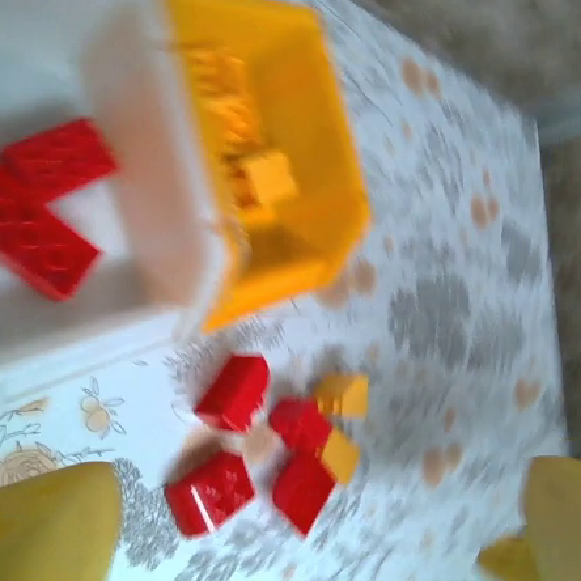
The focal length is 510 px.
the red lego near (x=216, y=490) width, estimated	4.8 centimetres
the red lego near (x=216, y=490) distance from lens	30.4 centimetres
